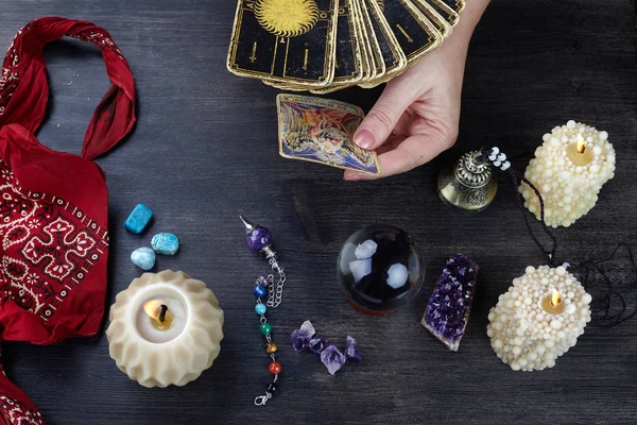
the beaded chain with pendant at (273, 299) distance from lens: 78 centimeters
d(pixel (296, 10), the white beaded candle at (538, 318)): 30 centimeters
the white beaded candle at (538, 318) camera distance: 73 centimeters
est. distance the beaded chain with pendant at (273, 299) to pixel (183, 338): 10 centimeters
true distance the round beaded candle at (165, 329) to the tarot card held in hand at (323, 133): 20 centimeters
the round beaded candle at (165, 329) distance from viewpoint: 71 centimeters
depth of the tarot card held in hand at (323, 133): 80 centimeters
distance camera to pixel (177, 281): 72 centimeters
